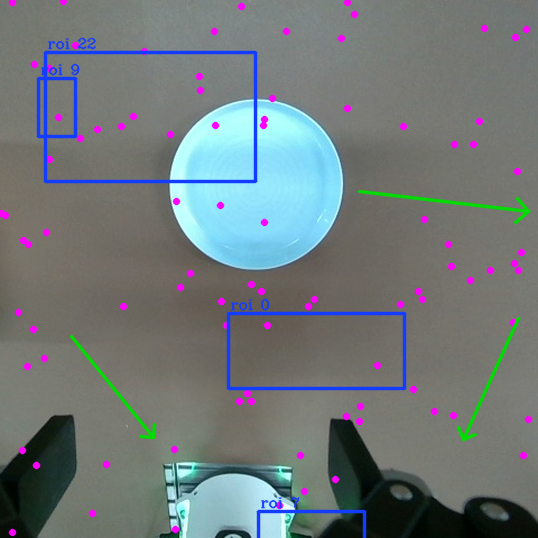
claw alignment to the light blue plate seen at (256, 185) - right by 3.7 cm and up by 11.6 cm
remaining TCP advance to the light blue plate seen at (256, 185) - 32.8 cm
